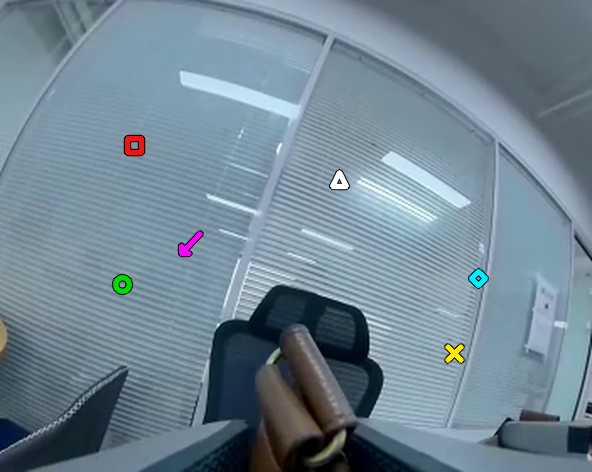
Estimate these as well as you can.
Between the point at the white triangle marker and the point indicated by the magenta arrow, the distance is 63.3 cm.
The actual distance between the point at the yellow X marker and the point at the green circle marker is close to 136.4 cm.
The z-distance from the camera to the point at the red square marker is 83.4 cm.
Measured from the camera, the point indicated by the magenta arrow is 79.2 cm away.
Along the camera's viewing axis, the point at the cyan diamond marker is 107.4 cm out.
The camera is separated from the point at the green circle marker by 72.2 cm.
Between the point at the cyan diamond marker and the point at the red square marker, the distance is 156.2 cm.
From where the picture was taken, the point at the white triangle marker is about 98.7 cm away.
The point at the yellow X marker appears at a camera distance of 95.7 cm.
